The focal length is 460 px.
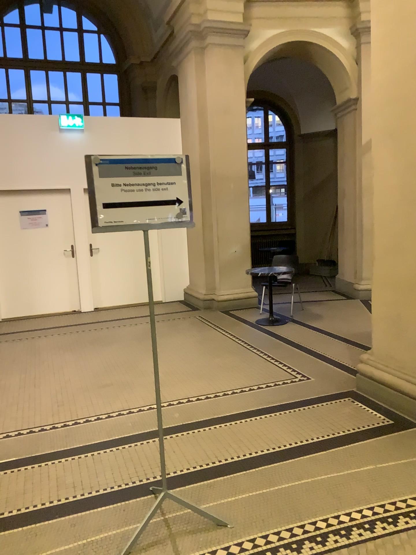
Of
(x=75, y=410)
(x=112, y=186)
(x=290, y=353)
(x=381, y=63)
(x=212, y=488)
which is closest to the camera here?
(x=112, y=186)

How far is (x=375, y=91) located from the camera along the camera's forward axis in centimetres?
331

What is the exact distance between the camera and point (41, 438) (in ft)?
10.2

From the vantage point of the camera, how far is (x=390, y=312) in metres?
3.41

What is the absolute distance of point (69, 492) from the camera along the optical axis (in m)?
2.49

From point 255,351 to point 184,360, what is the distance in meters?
0.77

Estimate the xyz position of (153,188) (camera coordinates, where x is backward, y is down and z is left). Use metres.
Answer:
(-2.06, -0.37, 0.24)

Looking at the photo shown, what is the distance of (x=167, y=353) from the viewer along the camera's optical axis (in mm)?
4941

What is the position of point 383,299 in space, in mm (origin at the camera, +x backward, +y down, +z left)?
(-3480, 210, -1334)

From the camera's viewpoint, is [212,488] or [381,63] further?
[381,63]

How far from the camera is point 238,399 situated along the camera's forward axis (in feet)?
12.0

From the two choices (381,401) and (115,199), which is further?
(381,401)

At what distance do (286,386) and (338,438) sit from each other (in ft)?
3.12

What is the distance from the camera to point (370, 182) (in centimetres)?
358

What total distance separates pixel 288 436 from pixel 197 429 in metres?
0.61

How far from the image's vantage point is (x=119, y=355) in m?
4.88

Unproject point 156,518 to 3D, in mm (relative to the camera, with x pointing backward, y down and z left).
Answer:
(-2225, 1192, 247)

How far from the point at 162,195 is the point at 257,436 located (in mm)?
1789

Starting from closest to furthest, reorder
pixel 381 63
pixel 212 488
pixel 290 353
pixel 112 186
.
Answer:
1. pixel 112 186
2. pixel 212 488
3. pixel 381 63
4. pixel 290 353

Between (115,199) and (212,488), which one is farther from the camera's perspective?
(212,488)

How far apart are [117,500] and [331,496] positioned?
1102 mm

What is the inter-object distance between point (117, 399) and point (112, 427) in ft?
1.66

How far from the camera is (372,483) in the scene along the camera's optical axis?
2.43 meters
